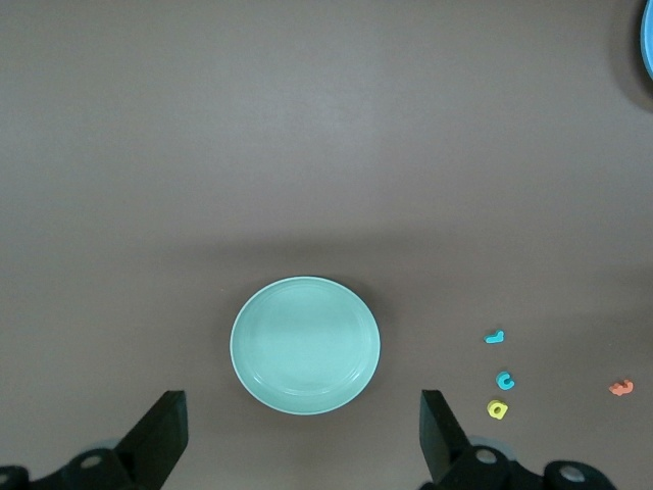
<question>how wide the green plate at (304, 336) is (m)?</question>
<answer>Best guess: 0.198 meters.</answer>
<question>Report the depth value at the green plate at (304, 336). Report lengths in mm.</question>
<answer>I'd say 543 millimeters.</answer>
